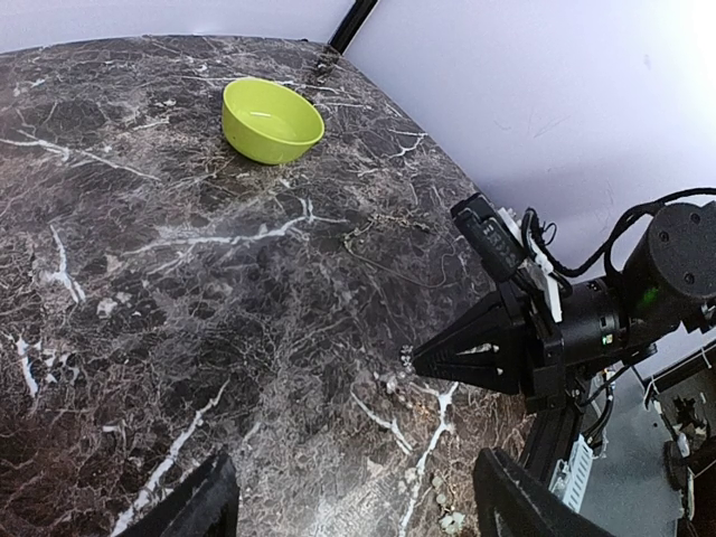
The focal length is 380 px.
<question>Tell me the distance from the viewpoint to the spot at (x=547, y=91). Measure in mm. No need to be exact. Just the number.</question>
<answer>578</answer>
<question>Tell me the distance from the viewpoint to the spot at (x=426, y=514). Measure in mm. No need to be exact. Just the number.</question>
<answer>257</answer>
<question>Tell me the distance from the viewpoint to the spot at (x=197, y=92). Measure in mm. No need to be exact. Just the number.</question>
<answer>403</answer>
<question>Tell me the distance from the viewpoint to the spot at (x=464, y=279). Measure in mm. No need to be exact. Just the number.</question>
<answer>461</answer>
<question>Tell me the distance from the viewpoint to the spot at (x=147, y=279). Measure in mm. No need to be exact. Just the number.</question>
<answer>252</answer>
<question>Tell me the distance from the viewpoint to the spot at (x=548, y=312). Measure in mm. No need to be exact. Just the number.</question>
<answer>222</answer>
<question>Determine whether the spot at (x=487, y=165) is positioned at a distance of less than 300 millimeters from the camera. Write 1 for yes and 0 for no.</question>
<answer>0</answer>
